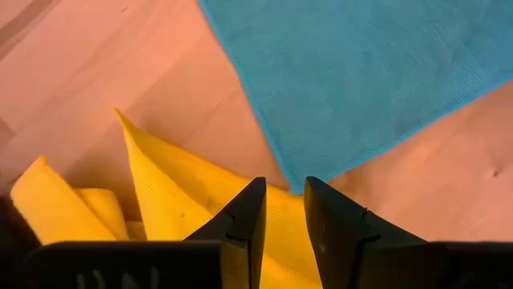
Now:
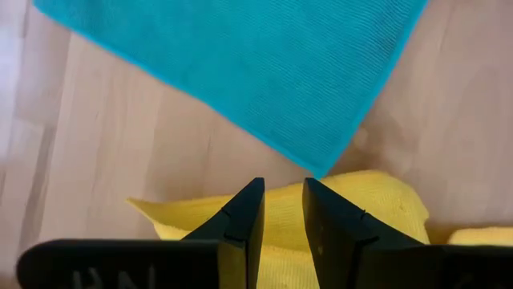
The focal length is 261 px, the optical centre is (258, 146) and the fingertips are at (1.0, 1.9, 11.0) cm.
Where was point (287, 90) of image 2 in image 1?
[310, 109]
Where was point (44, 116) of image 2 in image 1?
out of view
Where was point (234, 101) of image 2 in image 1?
[262, 87]
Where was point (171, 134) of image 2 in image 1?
[188, 77]
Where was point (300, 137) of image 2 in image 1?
[297, 151]
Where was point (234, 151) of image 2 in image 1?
[235, 127]
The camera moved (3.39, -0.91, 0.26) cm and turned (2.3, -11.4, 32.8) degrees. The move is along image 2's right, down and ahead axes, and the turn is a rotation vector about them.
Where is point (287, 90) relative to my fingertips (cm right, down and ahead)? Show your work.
Match in image 1: (310, 109)
Lens distortion: small
Corrected for the turn = (310, 109) rotated by (-2.3, 11.4, -32.8) degrees = (336, 79)
Parallax in x = 336 - 287 = 49 px
Pixels from centre = 336 - 258 = 78 px
Depth = (focal length * move right - pixels from centre * move ahead) / parallax = (261 * 3.39 - 78 * 0.26) / 49 = (884.79 - 20.28) / 49 = 864.51 / 49 = 17.6 cm
Right of the camera = (x - centre x) * depth / focal length = (287 - 258) * 17.6 / 261 = 2.0 cm
Down from the camera = (y - centre y) * depth / focal length = (90 - 146) * 17.6 / 261 = -3.8 cm
From the fingertips = (right, down, depth) - fingertips = (2.0, -3.8, 17.6) - (1.0, 1.9, 11.0) = (1.0, -5.7, 6.6) cm
Is that point where the fingertips would close? no
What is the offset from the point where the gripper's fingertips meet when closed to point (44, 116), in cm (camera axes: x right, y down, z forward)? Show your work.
Match in image 1: out of view, so can't triangulate
Estimated depth: about 22.2 cm
Right of the camera: about -18.5 cm
Down from the camera: about -2.6 cm
From the fingertips = (right, down, depth) - fingertips = (-18.5, -2.6, 22.2) - (1.0, 1.9, 11.0) = (-19.5, -4.5, 11.2) cm
Is that point where the fingertips would close? no
